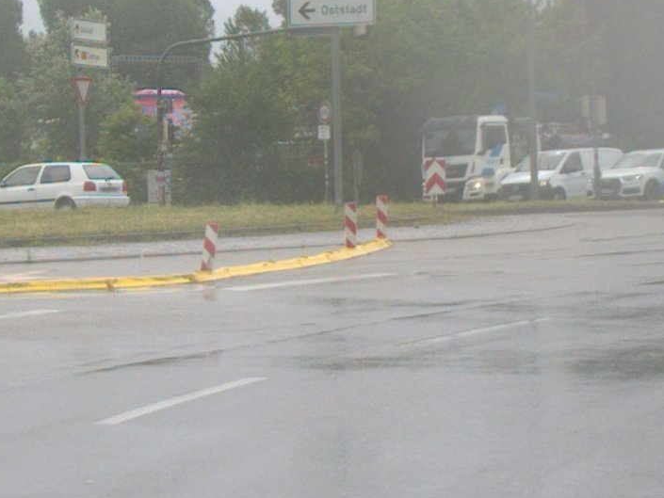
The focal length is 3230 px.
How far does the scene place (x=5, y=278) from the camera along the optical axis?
31161mm

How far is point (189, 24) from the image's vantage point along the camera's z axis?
45.9 m

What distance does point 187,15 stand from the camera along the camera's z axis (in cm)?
4628

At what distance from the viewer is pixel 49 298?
92.1ft

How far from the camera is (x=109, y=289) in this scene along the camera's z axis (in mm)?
29322

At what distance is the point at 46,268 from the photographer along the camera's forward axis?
32.5 meters

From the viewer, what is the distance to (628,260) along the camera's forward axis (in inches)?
1399

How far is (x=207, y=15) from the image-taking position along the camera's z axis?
45.8 metres
